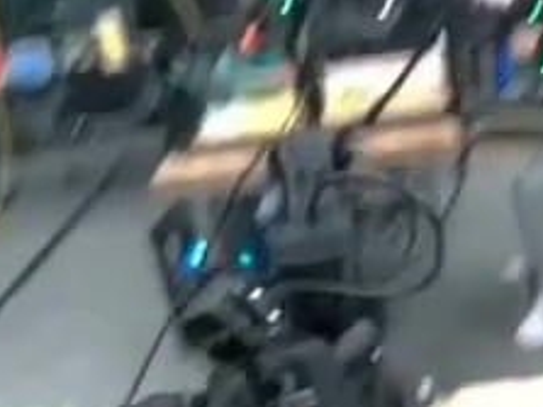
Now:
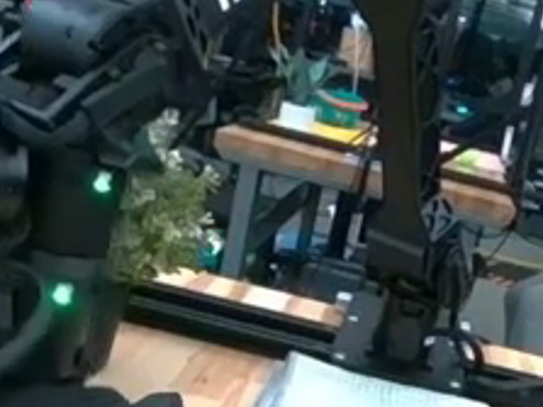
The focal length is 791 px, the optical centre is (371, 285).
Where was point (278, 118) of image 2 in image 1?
[206, 126]
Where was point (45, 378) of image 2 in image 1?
out of view
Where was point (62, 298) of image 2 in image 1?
out of view
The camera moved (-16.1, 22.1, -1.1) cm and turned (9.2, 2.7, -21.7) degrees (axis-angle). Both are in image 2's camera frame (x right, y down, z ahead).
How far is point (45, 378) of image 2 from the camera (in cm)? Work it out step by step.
Same point in image 1: out of view, so can't triangulate
Depth ≈ 38.1 cm
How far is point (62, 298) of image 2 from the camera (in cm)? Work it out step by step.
Same point in image 1: out of view, so can't triangulate
Depth ≈ 37.6 cm
